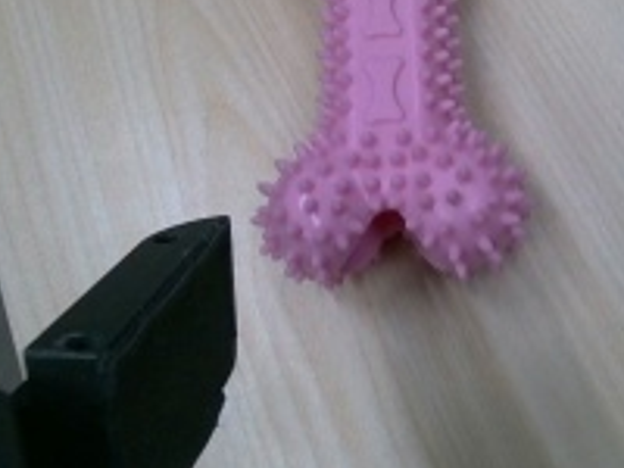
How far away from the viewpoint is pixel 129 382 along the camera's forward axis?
7.1 cm

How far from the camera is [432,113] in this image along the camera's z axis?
0.142 meters

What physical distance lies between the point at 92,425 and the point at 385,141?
89 millimetres

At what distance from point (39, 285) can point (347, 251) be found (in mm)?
90

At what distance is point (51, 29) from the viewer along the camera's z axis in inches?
8.29

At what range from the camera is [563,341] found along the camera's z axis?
0.485 feet

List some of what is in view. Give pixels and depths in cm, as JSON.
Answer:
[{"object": "wooden table", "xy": [622, 347], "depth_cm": 14.4}, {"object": "pink spiked bone toy", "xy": [385, 79], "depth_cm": 14.6}]

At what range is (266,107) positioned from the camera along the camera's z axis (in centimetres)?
18.4

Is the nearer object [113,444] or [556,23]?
[113,444]

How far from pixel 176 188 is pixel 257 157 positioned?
0.075ft

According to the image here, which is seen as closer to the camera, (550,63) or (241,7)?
(550,63)

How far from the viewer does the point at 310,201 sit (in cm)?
14.1

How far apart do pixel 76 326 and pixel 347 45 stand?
0.098 metres

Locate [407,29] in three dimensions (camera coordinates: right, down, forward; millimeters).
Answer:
(21, -46, 148)

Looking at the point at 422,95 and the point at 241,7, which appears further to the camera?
the point at 241,7

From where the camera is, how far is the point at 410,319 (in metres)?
0.159

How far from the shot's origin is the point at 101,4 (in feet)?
0.683

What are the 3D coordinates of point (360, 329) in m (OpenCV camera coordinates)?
(0.012, 0.022, 0.161)
